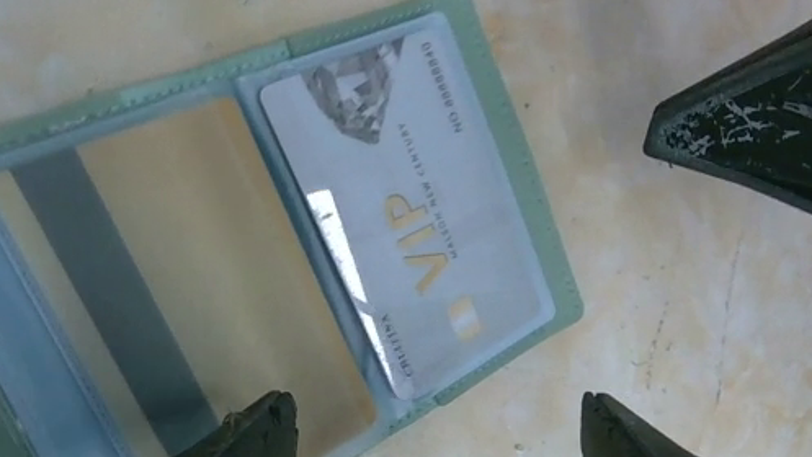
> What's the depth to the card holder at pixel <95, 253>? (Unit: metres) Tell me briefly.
Around 0.145 m.
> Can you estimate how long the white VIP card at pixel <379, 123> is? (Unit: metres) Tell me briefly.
Maybe 0.091 m.
